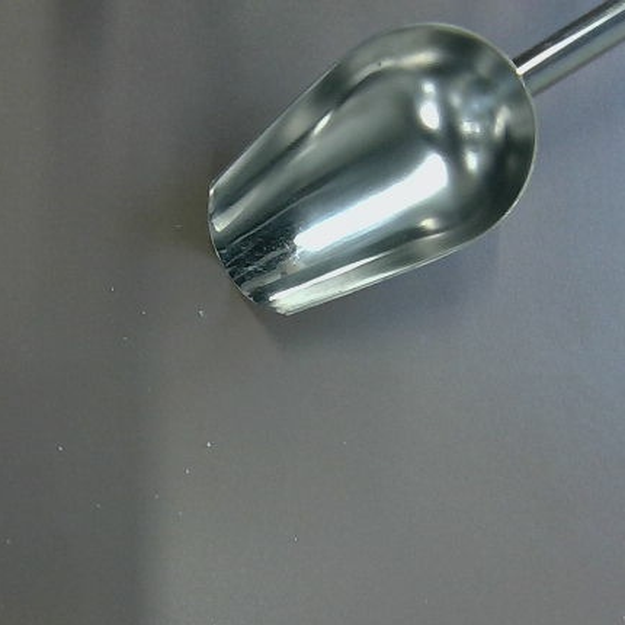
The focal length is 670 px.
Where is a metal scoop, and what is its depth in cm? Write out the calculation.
Location: (384, 162)
Edge pixels: (369, 39), (515, 203)
Size in pixels = √((515 - 369)² + (203 - 39)²) = 220 px
True size ≈ 9.4 cm
Distance = focal length · true size / size in pixels = 670 · 9.4 / 220 = 28.6 cm
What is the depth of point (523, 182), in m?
0.284
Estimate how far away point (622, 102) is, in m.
0.327
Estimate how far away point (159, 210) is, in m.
0.322
